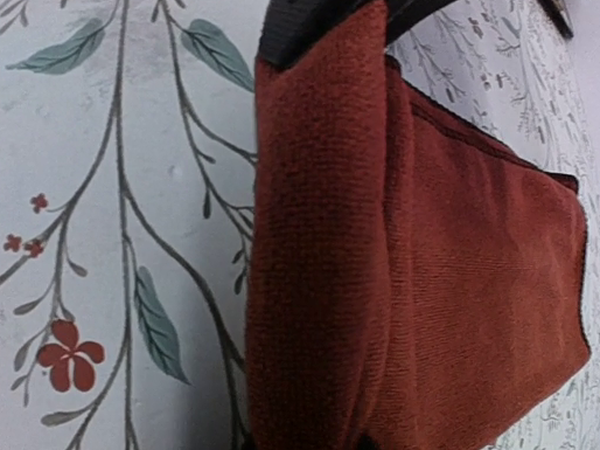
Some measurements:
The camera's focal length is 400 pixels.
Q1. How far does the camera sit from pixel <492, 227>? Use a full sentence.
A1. Pixel <492, 227> sits 16.5 cm from the camera.

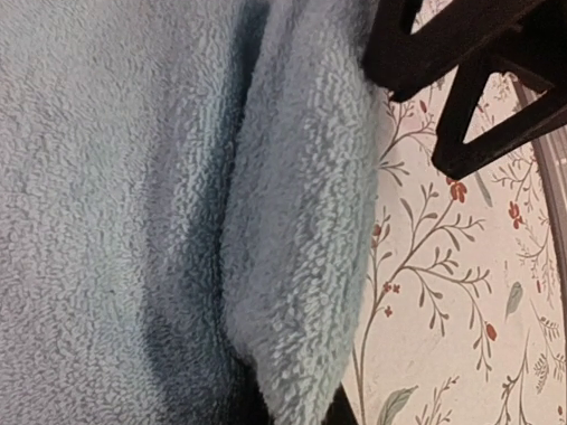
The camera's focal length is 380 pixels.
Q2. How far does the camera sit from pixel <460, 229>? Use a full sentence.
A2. Pixel <460, 229> sits 17.7 cm from the camera.

